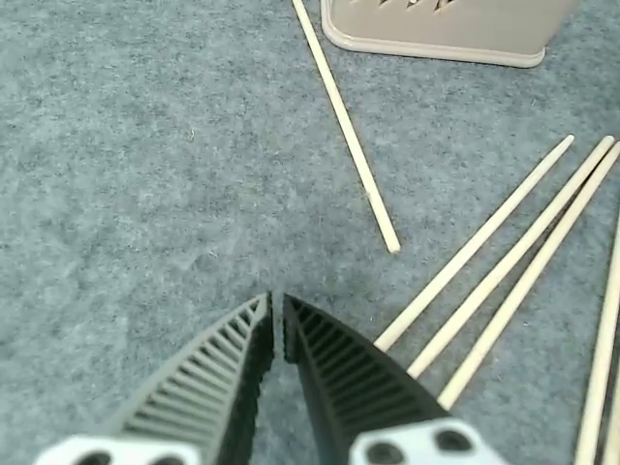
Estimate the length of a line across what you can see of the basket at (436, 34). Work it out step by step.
Physical size ≈ 11.3 cm
Opposite edges: (325, 33), (553, 33)
Size in pixels = 553 - 325 = 228 px
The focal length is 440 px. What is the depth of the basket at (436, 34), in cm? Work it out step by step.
Distance = focal length * physical size / size in pixels = 440 * 11.3 / 228 = 21.8 cm
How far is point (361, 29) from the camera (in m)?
0.211
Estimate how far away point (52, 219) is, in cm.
16.3
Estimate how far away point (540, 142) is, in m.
0.205
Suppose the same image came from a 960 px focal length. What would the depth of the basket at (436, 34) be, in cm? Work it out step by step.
Distance = focal length * physical size / size in pixels = 960 * 11.3 / 228 = 47.6 cm
